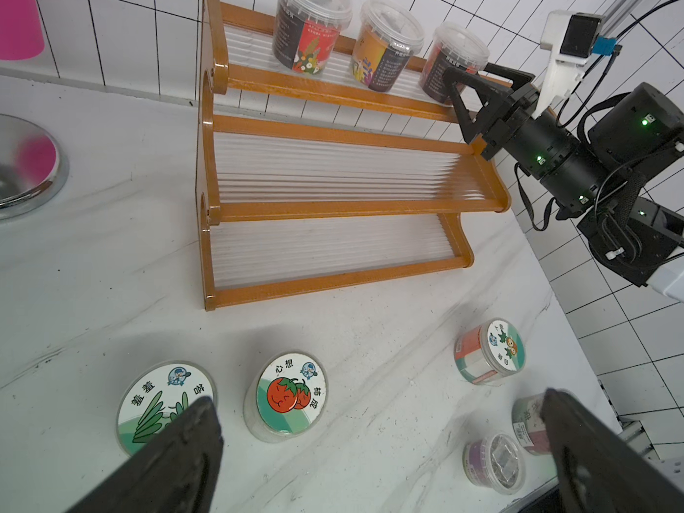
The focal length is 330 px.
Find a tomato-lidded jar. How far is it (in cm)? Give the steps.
Pixel: (289, 395)
Edges: (258, 376), (316, 421)
Size in the image = √((316 − 258)² + (421 − 376)²) = 73 px
Real size ≈ 7.6 cm
Depth = focal length × real size ÷ size in the image = 330 × 7.6 ÷ 73 = 34.4 cm
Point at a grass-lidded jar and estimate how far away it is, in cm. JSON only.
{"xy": [164, 408], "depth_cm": 30.4}
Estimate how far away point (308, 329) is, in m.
0.49
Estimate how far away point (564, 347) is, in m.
0.71
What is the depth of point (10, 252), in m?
0.38
